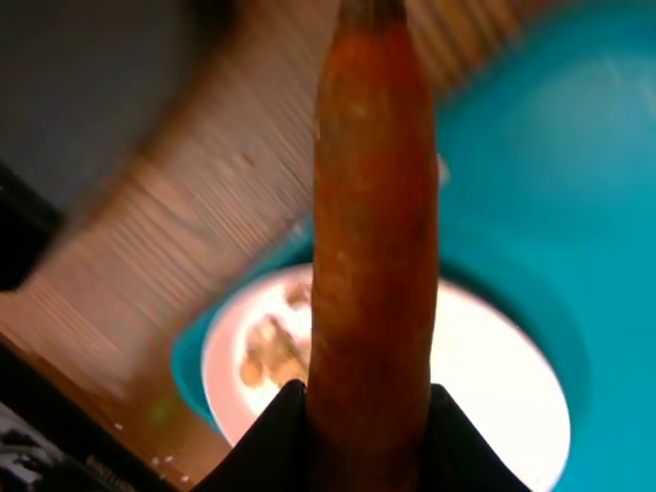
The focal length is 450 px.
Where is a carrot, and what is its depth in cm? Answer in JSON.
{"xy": [377, 257], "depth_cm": 7.0}
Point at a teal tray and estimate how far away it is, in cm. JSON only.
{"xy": [619, 141], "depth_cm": 15.7}
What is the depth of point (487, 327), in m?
0.199
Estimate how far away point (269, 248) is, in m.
0.216
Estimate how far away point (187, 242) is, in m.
0.225
